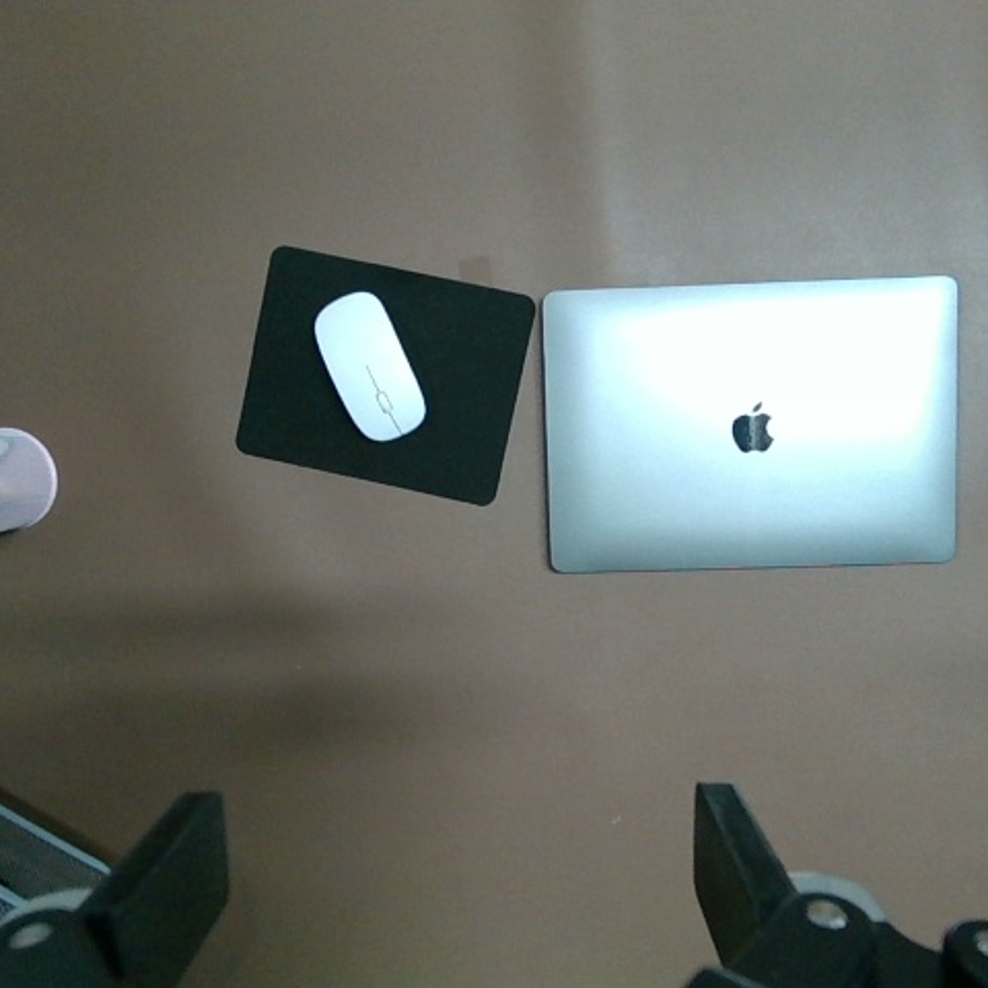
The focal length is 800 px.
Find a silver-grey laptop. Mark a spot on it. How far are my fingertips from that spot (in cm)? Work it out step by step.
Where the fingertips would meet: pixel (464, 804), depth ≈ 16.4 cm
Silver-grey laptop: pixel (735, 422), depth ≈ 59.1 cm
Forward = object depth - fingertip depth = 59.1 - 16.4 = 42.7 cm
Right of the fingertips ≈ 17.4 cm
Down from the fingertips ≈ -12.1 cm
Distance = √(forward² + right² + down²) = √(42.7² + 17.4² + (-12.1)²) = 47.7 cm
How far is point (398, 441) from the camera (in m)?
0.613
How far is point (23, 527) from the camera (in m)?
0.635
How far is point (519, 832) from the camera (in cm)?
63.3
